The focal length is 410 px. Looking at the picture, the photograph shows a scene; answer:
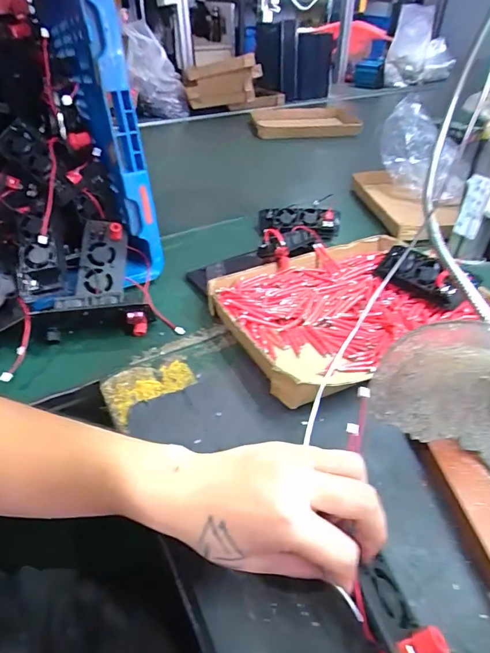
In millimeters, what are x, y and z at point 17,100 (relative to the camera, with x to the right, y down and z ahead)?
(-318, -316, 570)

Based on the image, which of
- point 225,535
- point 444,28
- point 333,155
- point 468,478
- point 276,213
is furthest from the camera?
point 444,28

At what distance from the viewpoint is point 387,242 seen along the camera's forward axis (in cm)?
63.3

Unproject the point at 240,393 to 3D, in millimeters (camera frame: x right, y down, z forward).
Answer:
(-5, 72, 439)

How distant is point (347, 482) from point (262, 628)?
123mm

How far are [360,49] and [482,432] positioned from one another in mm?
1896

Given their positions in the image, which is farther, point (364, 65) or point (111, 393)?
point (364, 65)

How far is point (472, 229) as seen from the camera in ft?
1.968

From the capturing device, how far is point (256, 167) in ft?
4.522

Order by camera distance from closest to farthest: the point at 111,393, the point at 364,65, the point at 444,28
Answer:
the point at 111,393, the point at 444,28, the point at 364,65

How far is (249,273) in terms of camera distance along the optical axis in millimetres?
569

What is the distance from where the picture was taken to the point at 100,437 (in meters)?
0.313

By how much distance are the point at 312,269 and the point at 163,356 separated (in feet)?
0.830

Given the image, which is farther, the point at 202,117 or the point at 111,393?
the point at 202,117

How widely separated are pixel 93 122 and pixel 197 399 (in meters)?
0.407

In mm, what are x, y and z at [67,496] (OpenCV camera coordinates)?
(-127, 122, 293)

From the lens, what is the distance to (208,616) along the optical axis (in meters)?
0.286

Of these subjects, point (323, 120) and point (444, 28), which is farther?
point (444, 28)

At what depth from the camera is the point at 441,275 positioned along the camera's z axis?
1.594ft

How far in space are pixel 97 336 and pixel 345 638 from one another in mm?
402

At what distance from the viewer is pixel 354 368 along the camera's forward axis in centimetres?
45.0

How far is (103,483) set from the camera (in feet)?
0.922

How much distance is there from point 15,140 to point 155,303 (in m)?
0.273
